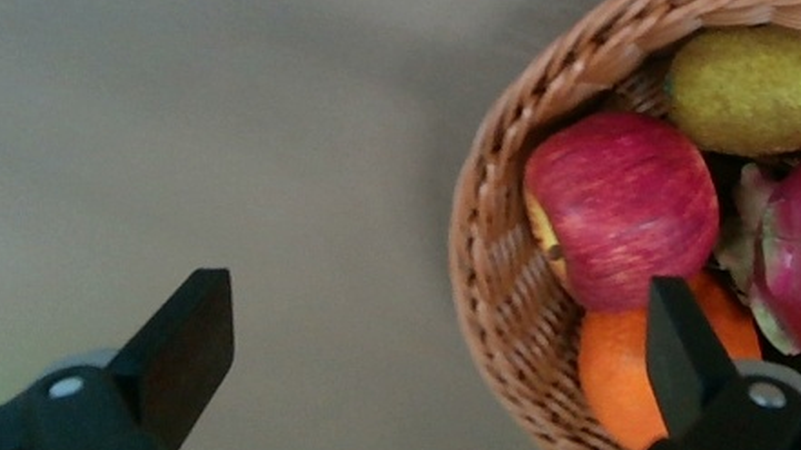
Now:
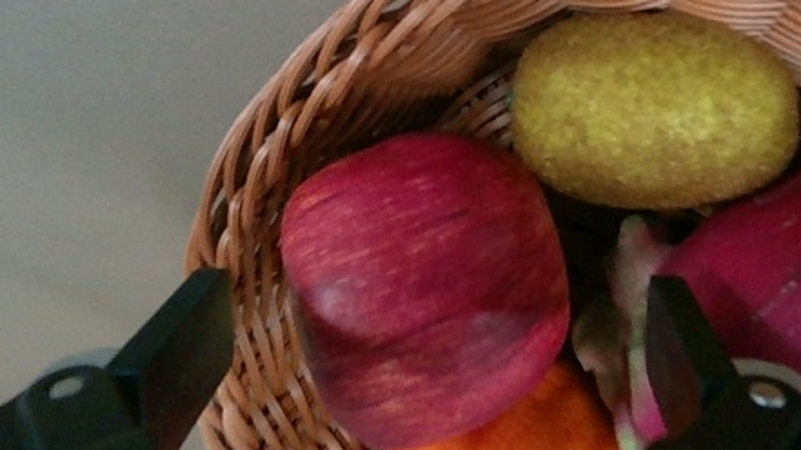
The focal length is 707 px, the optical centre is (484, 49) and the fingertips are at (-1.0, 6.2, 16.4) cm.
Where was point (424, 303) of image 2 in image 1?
[640, 211]
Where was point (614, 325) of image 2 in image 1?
[743, 236]
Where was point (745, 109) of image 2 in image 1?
out of view
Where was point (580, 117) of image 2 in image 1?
[724, 94]
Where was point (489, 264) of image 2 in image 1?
[674, 187]
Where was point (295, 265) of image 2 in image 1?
[553, 194]
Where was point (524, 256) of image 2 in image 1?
[693, 183]
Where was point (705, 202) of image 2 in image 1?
out of view
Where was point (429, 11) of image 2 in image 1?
[625, 35]
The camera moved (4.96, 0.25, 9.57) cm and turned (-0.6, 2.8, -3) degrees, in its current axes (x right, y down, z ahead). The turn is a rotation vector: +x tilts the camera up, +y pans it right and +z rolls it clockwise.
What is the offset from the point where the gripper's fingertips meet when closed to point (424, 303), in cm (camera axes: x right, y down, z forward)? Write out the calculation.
Same point in image 1: (640, 211)
Lens distortion: small
Without the rotation = (640, 211) rotated by (0.6, -2.8, 3) degrees = (595, 209)
Parallax in x = 595 - 424 = 171 px
Pixels from centre = 595 - 484 = 111 px
Depth = (focal length · move right - pixels from centre · move ahead) / parallax = (707 · 4.96 - 111 · 9.57) / 171 = (3506.72 - 1062.27) / 171 = 2444.45 / 171 = 14.3 cm
Right of the camera = (x - centre x) · depth / focal length = (424 - 484) · 14.3 / 707 = -1.2 cm
Down from the camera = (y - centre y) · depth / focal length = (303 - 49) · 14.3 / 707 = 5.1 cm
From the fingertips = (right, down, depth) - fingertips = (-1.2, 5.1, 14.3) - (-1.0, 6.2, 16.4) = (-0.2, -1.1, -2.1) cm
Is that point where the fingertips would close? maybe
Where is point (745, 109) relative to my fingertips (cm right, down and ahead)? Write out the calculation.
Same point in image 1: out of view, so can't triangulate
Depth by eye ≈ 14.7 cm
Right of the camera = (x - centre x) · depth / focal length = (745 - 484) · 14.7 / 707 = 5.4 cm
Down from the camera = (y - centre y) · depth / focal length = (109 - 49) · 14.7 / 707 = 1.2 cm
From the fingertips = (right, down, depth) - fingertips = (5.4, 1.2, 14.7) - (-1.0, 6.2, 16.4) = (6.4, -5.0, -1.7) cm
Is that point where the fingertips would close? no
